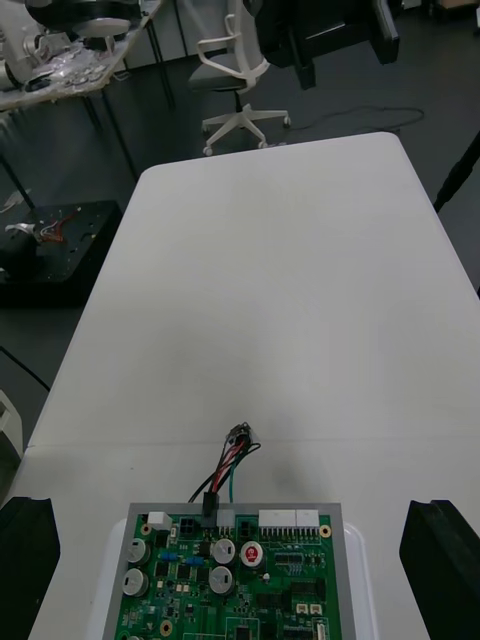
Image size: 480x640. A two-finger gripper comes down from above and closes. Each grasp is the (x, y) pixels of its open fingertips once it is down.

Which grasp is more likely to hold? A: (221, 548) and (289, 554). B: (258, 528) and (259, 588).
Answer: B

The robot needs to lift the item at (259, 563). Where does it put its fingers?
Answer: [[250, 527], [258, 589]]

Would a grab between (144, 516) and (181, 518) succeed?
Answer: Yes

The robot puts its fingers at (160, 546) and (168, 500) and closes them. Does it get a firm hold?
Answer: Yes

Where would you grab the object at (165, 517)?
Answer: [[159, 542], [164, 503]]

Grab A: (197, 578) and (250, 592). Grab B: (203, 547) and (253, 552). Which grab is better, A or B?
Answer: A

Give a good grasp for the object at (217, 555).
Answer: [[224, 527], [225, 611]]

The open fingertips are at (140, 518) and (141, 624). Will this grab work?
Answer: Yes

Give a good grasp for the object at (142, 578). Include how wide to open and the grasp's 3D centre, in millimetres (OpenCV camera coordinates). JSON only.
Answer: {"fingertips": [[116, 570], [162, 565]], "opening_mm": 40, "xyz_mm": [-80, 208, 327]}

